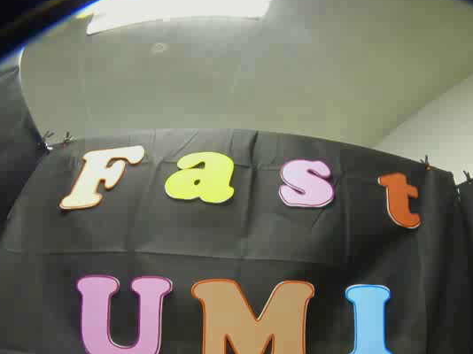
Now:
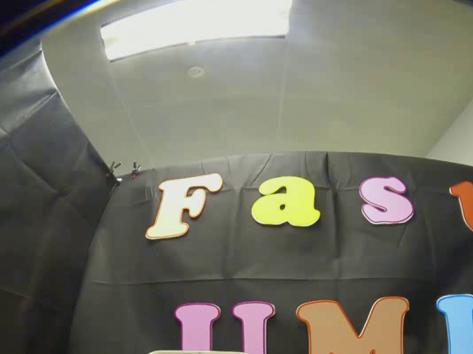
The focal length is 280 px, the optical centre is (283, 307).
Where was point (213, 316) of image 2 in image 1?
[112, 289]
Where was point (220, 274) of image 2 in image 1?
[123, 247]
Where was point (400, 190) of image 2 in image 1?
[324, 175]
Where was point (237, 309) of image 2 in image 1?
[136, 283]
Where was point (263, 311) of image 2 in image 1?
[160, 287]
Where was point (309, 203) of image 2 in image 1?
[225, 180]
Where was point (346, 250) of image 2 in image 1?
[255, 229]
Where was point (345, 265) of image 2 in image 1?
[250, 245]
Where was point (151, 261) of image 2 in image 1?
[61, 231]
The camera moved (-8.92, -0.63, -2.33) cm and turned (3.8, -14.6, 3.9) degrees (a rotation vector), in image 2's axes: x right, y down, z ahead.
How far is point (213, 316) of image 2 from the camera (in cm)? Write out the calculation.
Same point in image 1: (112, 289)
Lens distortion: too large to triangulate
Depth by eye ≈ 79.6 cm
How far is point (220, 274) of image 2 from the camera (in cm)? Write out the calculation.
Same point in image 1: (123, 247)
Lens distortion: too large to triangulate
Depth by eye ≈ 82.7 cm
